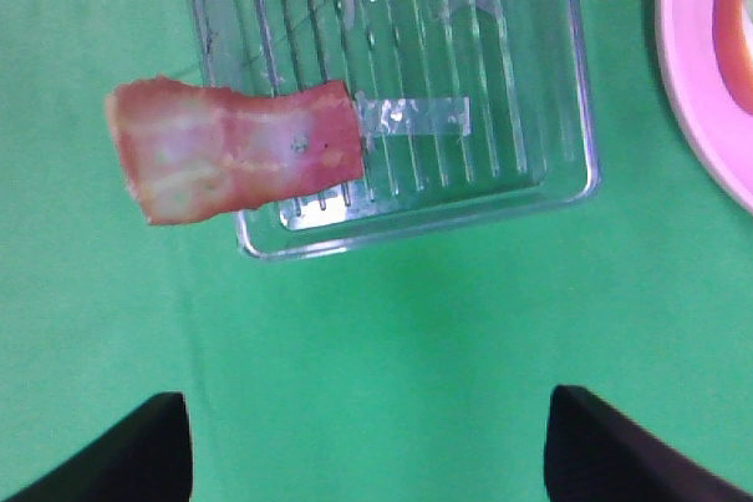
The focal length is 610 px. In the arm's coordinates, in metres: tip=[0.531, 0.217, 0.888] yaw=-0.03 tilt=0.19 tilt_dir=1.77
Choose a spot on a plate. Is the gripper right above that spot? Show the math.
Plate: pixel (726, 137)
Going straight down, the gripper lands at: (375, 282)
Offset right in the picture: about 0.137 m
Offset up in the picture: about 0.064 m
Picture right, in the arm's axes = (cos(yaw), sin(yaw)) = (cos(-0.03), sin(-0.03)) = (1.000, -0.030)
Picture up, in the arm's axes = (-sin(yaw), cos(yaw)) = (0.030, 1.000)
Move = offset right * picture right + offset up * picture up = 0.137 * (1.000, -0.030) + 0.064 * (0.030, 1.000) = (0.139, 0.060) m
Goal = tip + move = (0.531, 0.217) + (0.139, 0.060) = (0.670, 0.277) m
Length of the move = sqrt(0.139^2 + 0.060^2) = 0.151 m
Lined up (within 0.02 m)? 0.151 >= 0.02, so no
